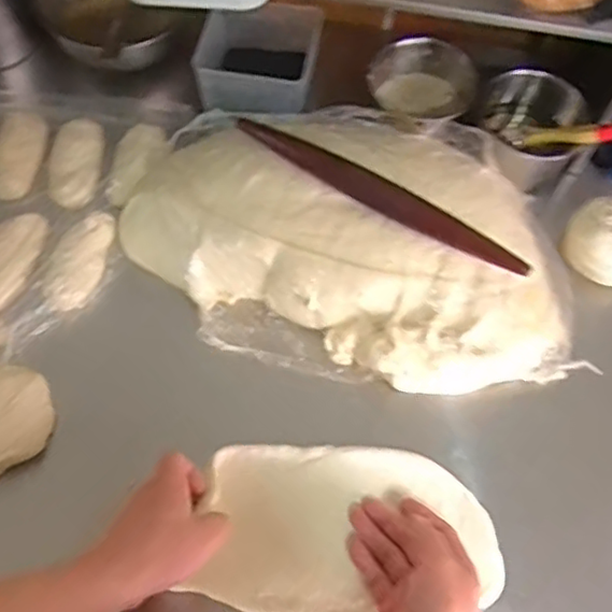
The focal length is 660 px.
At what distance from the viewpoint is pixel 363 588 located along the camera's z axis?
0.58 m

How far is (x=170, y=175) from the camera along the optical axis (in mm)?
752

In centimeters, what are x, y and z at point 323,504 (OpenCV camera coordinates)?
(1.6, 18.6, 61.5)

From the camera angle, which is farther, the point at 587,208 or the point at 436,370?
the point at 587,208

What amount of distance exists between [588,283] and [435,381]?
0.766ft

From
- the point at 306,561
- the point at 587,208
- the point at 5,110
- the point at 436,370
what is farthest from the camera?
the point at 5,110

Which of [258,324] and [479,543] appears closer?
[479,543]

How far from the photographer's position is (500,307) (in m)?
0.66

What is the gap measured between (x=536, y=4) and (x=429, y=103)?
205mm

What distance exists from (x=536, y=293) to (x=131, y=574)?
0.48 meters

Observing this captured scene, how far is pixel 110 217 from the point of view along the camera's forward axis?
0.76m

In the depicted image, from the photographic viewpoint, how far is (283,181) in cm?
70.4

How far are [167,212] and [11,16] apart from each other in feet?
1.22

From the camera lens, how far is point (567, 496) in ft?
2.62

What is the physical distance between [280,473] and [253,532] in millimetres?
59

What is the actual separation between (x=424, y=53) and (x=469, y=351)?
0.40 metres

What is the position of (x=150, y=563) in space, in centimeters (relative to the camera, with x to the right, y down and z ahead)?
(-11.2, 18.5, 47.1)

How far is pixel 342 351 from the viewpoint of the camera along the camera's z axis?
68.1 cm

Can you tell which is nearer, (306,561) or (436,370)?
(306,561)

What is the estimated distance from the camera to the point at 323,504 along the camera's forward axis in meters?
0.61

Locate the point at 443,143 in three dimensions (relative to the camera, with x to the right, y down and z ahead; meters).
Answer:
(0.161, -0.190, 0.779)

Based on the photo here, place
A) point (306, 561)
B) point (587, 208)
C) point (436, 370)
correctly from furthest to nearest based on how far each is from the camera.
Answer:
point (587, 208), point (436, 370), point (306, 561)

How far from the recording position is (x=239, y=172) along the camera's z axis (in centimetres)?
72.8
